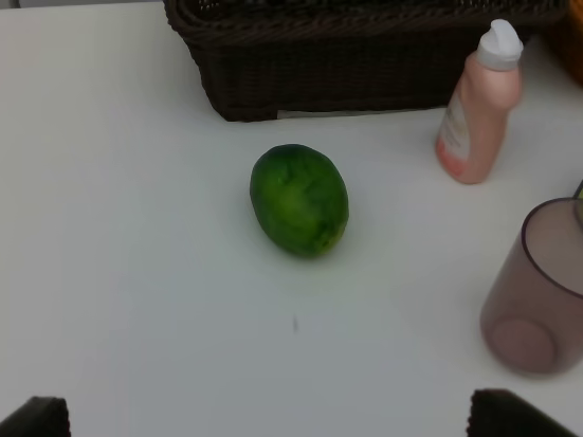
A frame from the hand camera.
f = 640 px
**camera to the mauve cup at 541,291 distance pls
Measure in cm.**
33.4 centimeters or so.

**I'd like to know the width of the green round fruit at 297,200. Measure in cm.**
About 6.4 centimeters across.

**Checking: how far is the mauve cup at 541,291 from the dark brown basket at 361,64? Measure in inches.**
About 9.2 inches, straight-line.

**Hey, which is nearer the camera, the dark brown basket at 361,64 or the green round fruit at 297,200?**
It's the green round fruit.

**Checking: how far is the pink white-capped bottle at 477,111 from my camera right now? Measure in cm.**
Estimated at 44.2 centimeters.

